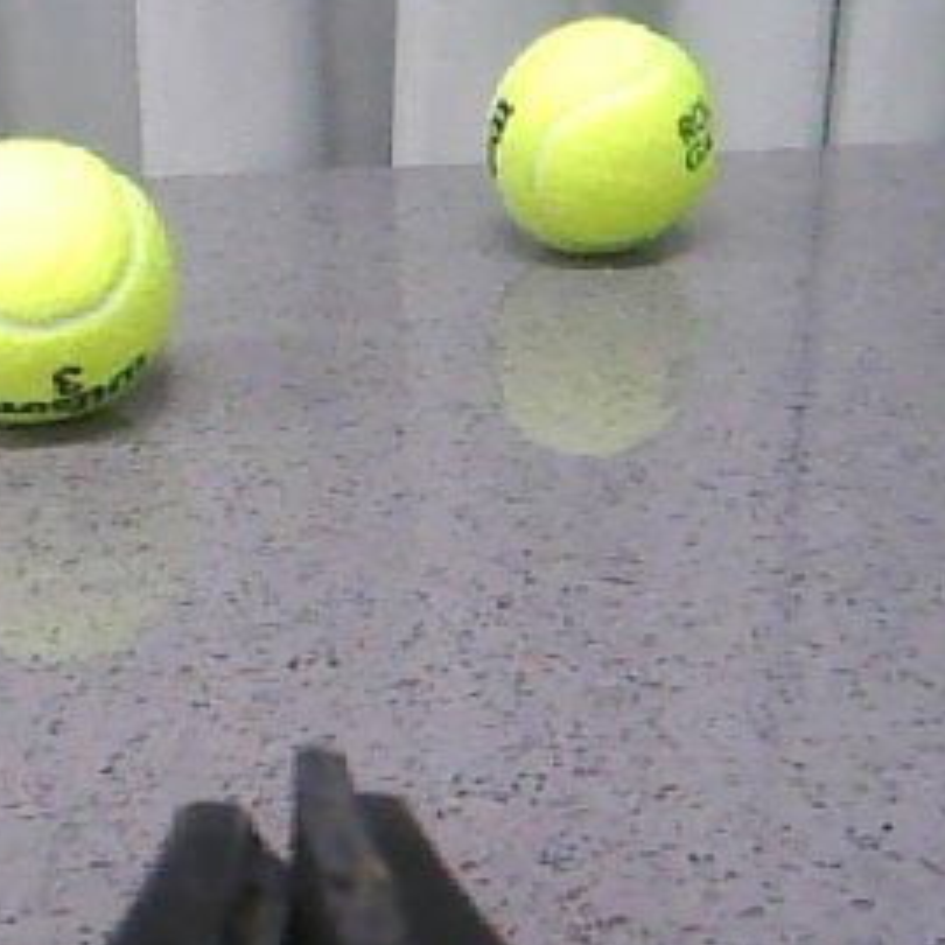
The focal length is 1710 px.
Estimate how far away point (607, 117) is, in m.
0.503
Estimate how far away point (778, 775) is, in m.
0.274
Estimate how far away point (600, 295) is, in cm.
50.5
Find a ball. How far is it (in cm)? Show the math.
Position in the image: (26, 257)
Endpoints: (29, 141), (29, 421)
Apparent span = 421 - 141 = 280 px
True span: about 6.9 cm
Distance = focal length * true span / apparent span = 1710 * 6.9 / 280 = 42.1 cm
